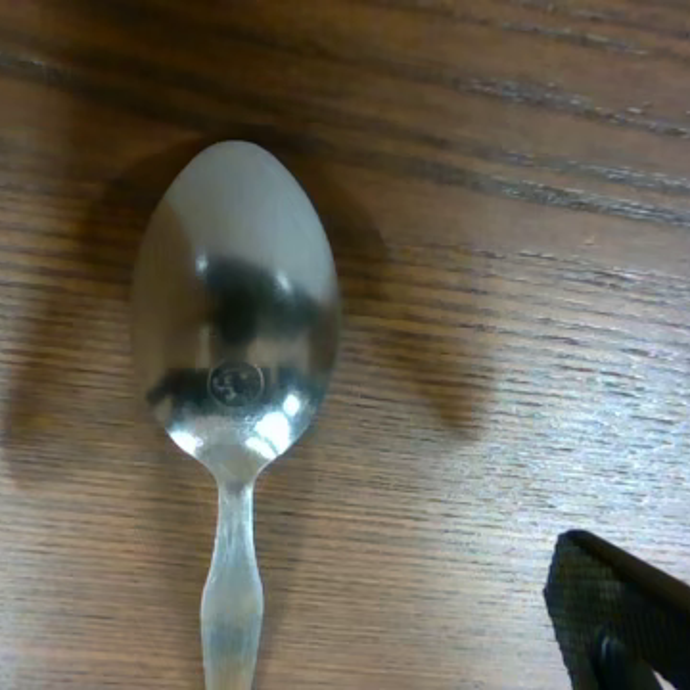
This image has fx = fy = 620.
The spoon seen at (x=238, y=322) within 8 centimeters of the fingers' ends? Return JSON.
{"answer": true}

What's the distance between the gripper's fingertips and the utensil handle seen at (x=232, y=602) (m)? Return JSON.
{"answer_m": 0.011}

